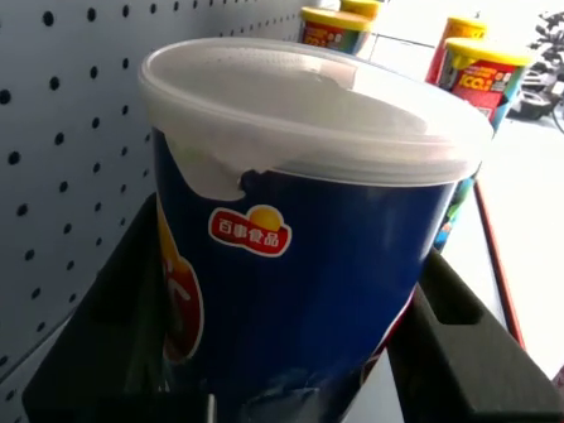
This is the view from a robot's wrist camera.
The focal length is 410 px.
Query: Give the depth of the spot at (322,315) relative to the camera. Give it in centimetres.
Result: Roughly 6 cm
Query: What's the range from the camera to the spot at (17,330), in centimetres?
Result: Roughly 20 cm
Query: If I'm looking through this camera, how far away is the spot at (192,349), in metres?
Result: Roughly 0.07 m
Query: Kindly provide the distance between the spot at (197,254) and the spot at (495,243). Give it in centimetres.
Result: Roughly 51 cm
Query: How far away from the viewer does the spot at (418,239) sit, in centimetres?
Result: Roughly 6 cm
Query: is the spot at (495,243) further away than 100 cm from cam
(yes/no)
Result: No
